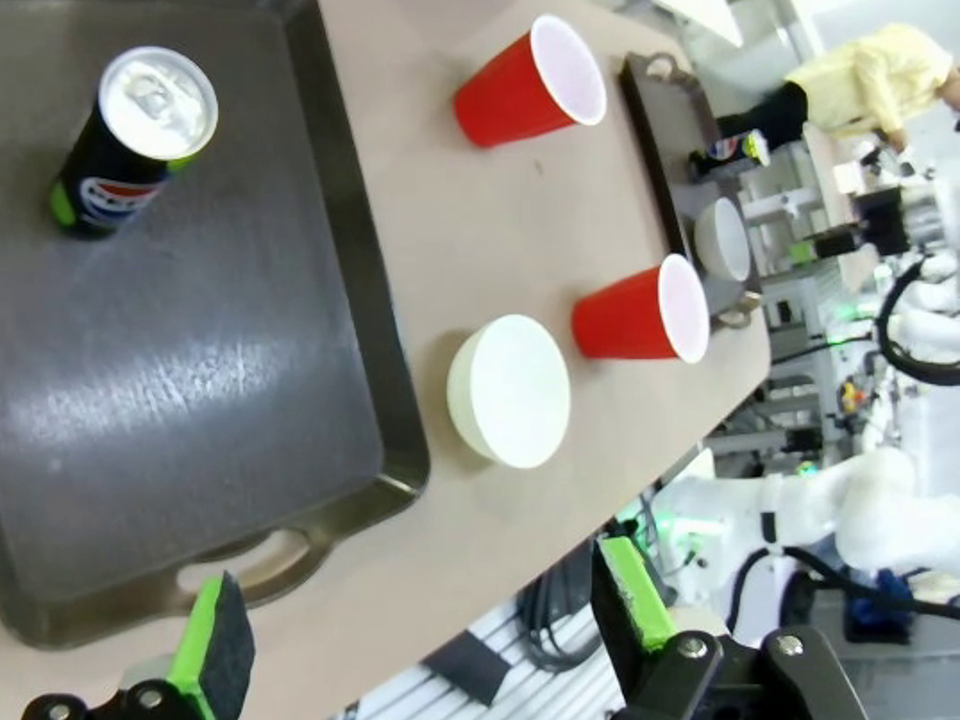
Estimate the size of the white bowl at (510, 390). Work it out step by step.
Physical size ≈ 11.0 cm
Opposite edges: (508, 315), (508, 467)
Size in pixels = 467 − 315 = 152 px
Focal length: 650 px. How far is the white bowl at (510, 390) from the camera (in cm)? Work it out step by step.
Distance = focal length × physical size ÷ size in pixels = 650 × 11.0 ÷ 152 = 47.0 cm
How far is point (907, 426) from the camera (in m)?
1.642
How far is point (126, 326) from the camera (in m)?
0.336
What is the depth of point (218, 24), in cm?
40.5
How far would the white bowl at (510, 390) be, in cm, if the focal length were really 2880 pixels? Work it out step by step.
Distance = focal length × physical size ÷ size in pixels = 2880 × 11.0 ÷ 152 = 208.4 cm
